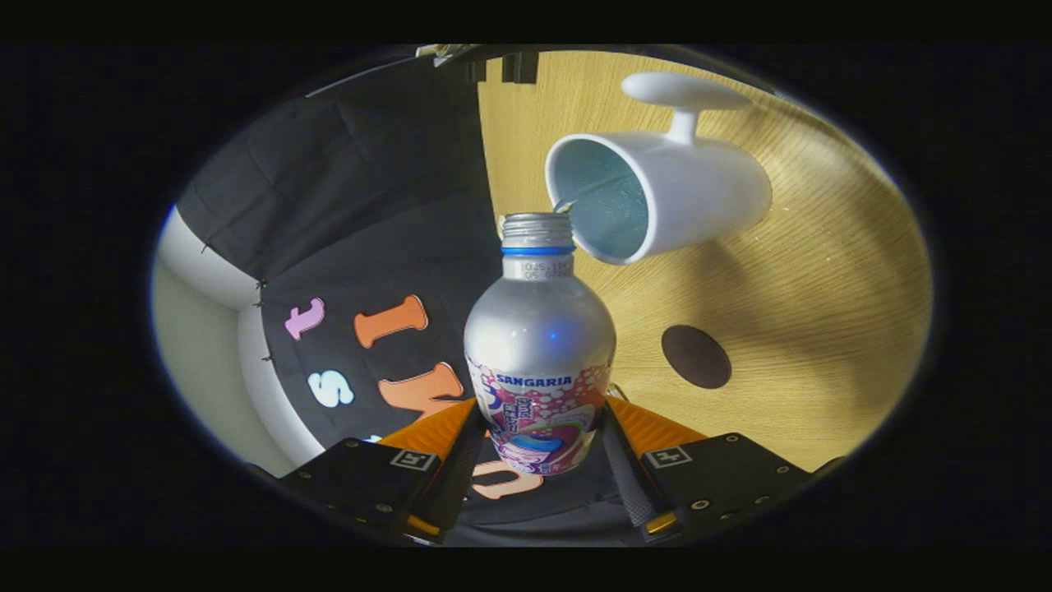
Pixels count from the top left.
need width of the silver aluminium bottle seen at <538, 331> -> About 58 mm.
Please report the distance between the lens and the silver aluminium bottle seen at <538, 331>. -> 90 mm or so.
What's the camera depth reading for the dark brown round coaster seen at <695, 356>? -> About 204 mm from the camera.
